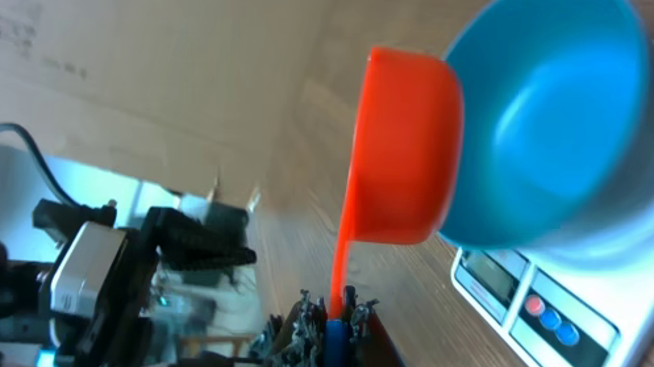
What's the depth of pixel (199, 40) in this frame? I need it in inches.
35.8 in
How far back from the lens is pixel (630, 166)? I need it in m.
0.192 m
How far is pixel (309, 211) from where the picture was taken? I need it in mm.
750 mm
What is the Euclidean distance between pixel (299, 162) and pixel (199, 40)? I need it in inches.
13.4 in
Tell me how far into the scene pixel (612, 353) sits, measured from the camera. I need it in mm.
233 mm
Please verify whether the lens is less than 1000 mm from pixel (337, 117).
yes
